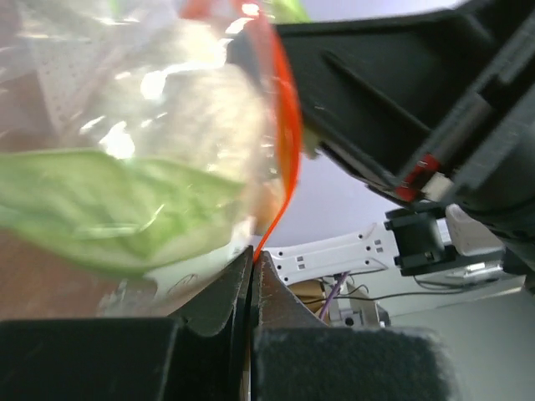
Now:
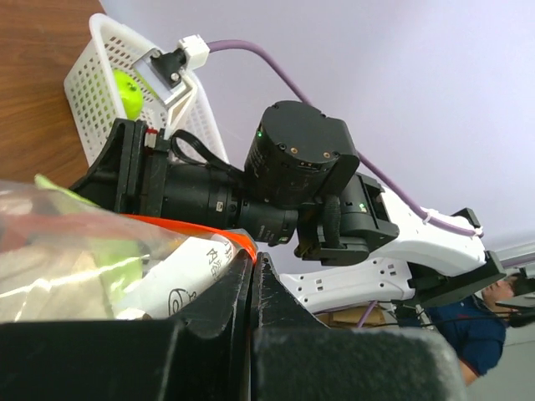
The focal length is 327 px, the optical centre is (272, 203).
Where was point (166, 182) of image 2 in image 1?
moved
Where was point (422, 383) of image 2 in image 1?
on the gripper
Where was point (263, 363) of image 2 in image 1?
on the gripper
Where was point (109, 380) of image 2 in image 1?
on the gripper
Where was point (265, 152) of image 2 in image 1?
moved
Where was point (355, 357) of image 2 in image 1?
on the gripper
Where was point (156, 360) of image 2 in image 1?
on the gripper
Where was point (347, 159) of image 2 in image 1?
moved
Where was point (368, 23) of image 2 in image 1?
out of view
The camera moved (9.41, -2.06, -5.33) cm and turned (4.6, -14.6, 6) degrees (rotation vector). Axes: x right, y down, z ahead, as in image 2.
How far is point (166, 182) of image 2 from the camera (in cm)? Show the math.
In image 1: it moved, so can't triangulate
Depth by eye ~ 22.7 cm
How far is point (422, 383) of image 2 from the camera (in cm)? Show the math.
In image 1: it moves with the camera, so can't triangulate
Depth by eye ~ 3.0 cm
